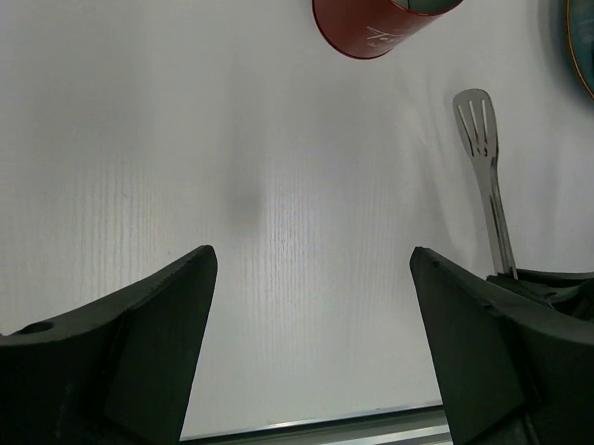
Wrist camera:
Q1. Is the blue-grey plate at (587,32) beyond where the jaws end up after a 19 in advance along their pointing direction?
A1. no

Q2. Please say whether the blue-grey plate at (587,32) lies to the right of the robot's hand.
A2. yes

